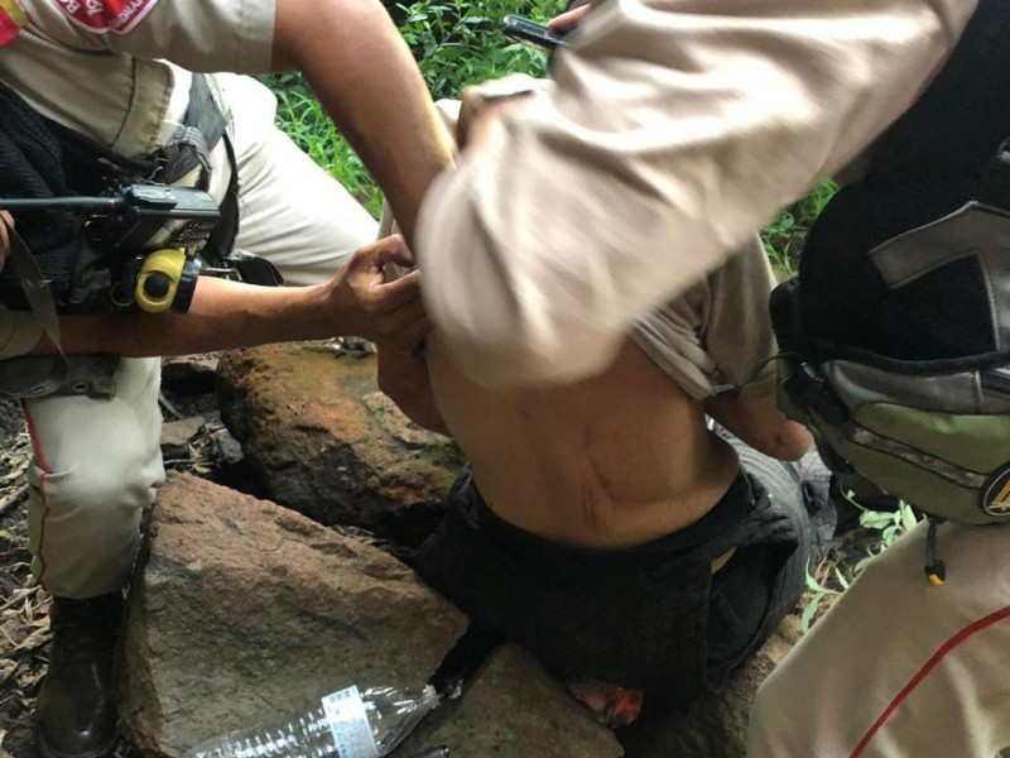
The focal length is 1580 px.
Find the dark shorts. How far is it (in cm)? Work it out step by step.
Position in the image: (635, 586)
Endpoints: (434, 586), (802, 575)
Size in the image = sqrt((802 - 434)**2 + (586 - 575)**2) = 368 px
Physical size ~ 39.7 cm
Distance from the camera = focal length * physical size / size in the image = 1580 * 39.7 / 368 = 170.5 cm
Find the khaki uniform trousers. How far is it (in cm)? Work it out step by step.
Position in the image: (126, 426)
Endpoints: (39, 577), (304, 157)
Size in the image = sqrt((304 - 39)**2 + (577 - 157)**2) = 497 px
Physical size ~ 60.2 cm
Distance from the camera = focal length * physical size / size in the image = 1580 * 60.2 / 497 = 191.4 cm
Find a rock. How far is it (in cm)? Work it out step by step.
Position in the image: (333, 439)
Endpoints: (222, 360), (439, 514)
Size in the image = sqrt((439 - 222)**2 + (514 - 360)**2) = 266 px
Physical size ~ 34.2 cm
Distance from the camera = focal length * physical size / size in the image = 1580 * 34.2 / 266 = 203.1 cm
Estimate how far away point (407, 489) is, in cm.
200.1
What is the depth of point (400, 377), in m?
1.765
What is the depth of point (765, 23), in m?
1.108
